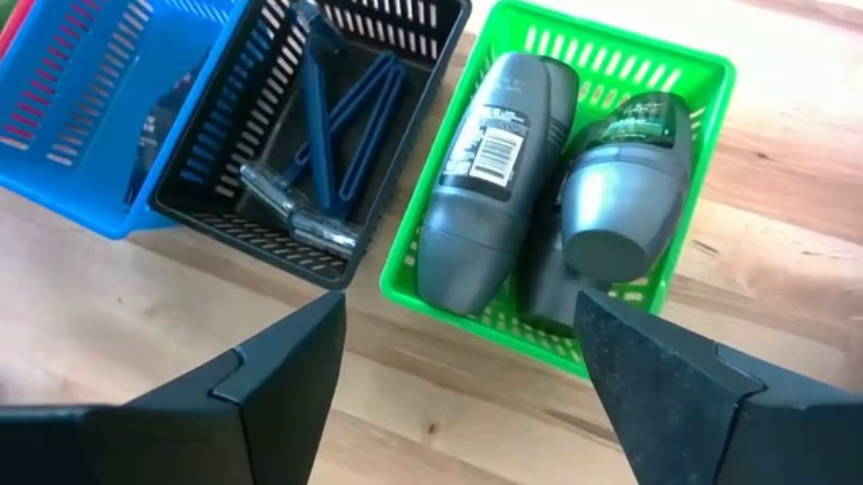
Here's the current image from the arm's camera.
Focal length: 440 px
(1) Please say distance from gripper finger tip until the green basket at pixel (x=627, y=65). Reply in plain English.
Solution: Straight-line range from the fingertips to the green basket at pixel (x=627, y=65): 6.7 in.
(2) What move in the plane at right angles to the fingers makes the tool tip face the black basket at pixel (x=411, y=27) head-on? Reply in plain English.
Solution: The sideways and vertical offset from the gripper's axis to the black basket at pixel (x=411, y=27) is 0.8 in left and 3.3 in up.
(3) I need the approach-axis distance from the fingertips to the black basket at pixel (x=411, y=27). Reply in plain English.
Solution: In the pointing direction, the distance still to close between the jaws and the black basket at pixel (x=411, y=27) is 6.8 in.
